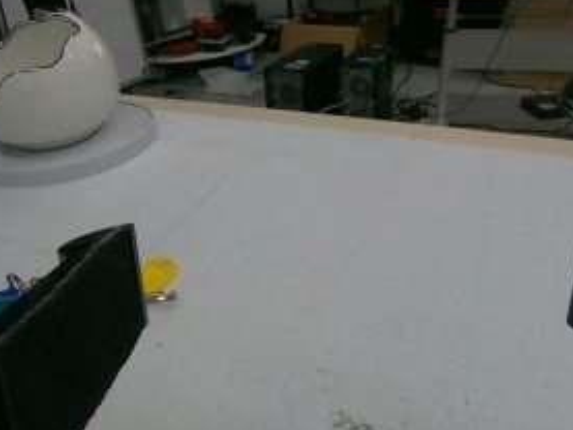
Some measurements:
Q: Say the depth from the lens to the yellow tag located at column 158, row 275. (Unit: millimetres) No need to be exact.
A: about 270 mm
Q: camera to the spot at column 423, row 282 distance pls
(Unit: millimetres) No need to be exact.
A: about 249 mm
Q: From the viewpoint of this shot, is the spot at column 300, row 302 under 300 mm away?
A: yes
